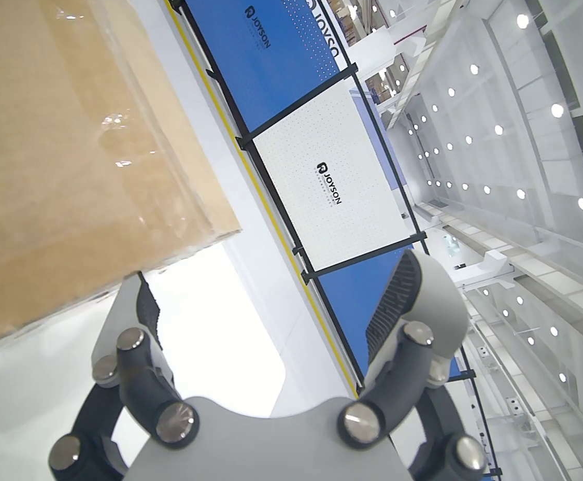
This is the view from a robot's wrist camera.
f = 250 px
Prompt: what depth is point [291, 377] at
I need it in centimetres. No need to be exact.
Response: 169cm

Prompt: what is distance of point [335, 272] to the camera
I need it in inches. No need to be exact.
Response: 101in

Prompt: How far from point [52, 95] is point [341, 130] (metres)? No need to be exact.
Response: 2.30m

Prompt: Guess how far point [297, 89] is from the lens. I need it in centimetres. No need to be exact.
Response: 192cm

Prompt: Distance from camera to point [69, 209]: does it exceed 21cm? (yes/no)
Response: no

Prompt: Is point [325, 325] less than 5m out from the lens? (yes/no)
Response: yes

